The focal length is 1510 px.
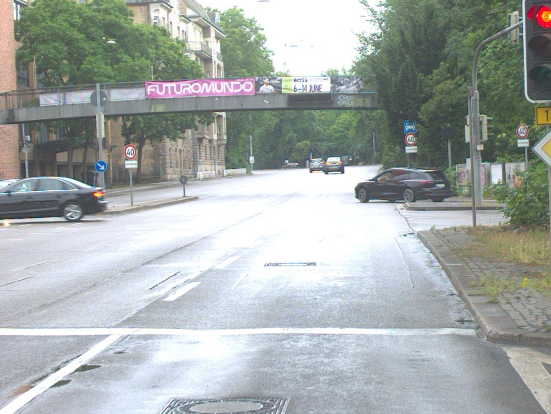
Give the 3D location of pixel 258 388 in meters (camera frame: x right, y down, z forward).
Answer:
(-0.12, 1.23, 10.35)

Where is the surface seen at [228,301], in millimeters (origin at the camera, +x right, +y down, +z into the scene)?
(-534, 1070, 17359)

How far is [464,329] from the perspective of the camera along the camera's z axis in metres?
14.1

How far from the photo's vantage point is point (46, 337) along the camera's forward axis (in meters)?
13.7

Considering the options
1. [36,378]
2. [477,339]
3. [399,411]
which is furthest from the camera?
[477,339]

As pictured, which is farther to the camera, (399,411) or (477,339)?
(477,339)

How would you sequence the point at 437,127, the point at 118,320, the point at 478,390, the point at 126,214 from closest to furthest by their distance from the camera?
1. the point at 478,390
2. the point at 118,320
3. the point at 126,214
4. the point at 437,127

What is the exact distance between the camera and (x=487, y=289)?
1716cm

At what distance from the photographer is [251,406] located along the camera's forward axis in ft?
31.5

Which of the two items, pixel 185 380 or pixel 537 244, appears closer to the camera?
pixel 185 380

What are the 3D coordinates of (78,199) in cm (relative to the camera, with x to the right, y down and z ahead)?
(-604, -22, 4645)

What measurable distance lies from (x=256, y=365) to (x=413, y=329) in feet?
8.90

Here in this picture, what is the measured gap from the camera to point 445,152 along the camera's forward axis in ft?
234

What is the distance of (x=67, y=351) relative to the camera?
12724 mm

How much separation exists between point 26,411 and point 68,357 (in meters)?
2.83

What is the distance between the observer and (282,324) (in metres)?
14.6

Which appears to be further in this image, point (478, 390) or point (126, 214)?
point (126, 214)

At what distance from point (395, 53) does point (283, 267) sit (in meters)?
57.8

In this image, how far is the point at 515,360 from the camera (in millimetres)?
11709

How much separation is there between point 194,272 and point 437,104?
4971cm

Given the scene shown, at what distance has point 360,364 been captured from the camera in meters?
11.7

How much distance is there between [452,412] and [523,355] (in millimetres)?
2863

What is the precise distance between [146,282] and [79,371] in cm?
904
